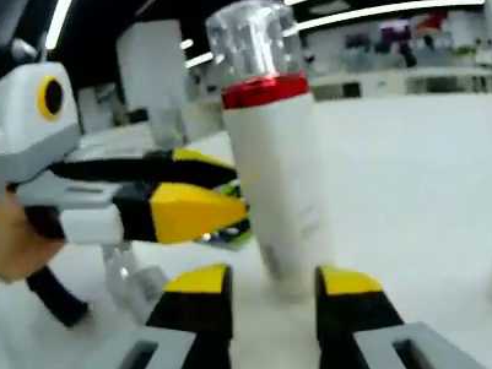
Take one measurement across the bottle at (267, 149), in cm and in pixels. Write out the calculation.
Physical span ~ 3.7 cm
Endpoints: (234, 157), (313, 139)
Span in pixels = sqrt((313 - 234)**2 + (157 - 139)**2) = 81 px
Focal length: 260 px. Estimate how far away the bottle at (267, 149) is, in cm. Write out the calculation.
Distance from the camera = focal length * physical span / span in pixels = 260 * 3.7 / 81 = 11.9 cm
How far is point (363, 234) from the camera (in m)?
0.193
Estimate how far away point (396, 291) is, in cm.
12.9
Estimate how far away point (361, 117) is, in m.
0.600
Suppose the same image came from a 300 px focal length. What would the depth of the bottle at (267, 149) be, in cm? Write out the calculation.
Distance from the camera = focal length * physical span / span in pixels = 300 * 3.7 / 81 = 13.7 cm
